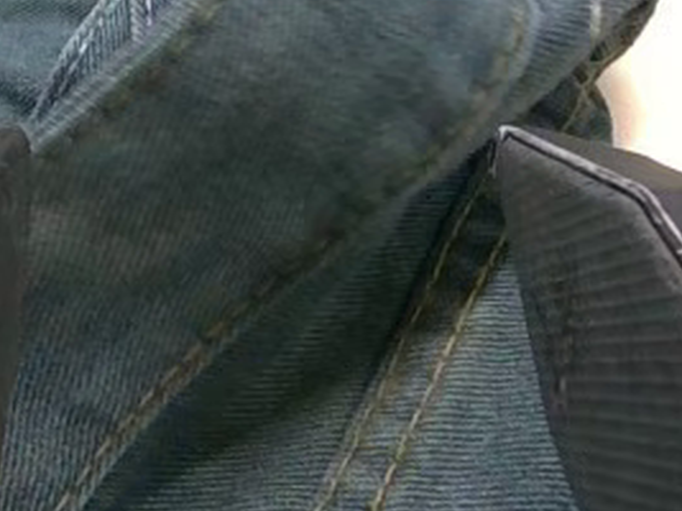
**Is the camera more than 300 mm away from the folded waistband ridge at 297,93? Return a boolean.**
false

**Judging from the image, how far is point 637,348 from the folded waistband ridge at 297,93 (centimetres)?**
6.8 cm

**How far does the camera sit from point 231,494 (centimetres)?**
14.9 cm

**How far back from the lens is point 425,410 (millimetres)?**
155 mm

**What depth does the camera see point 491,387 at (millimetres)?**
156 mm

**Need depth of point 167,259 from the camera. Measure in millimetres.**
140 mm

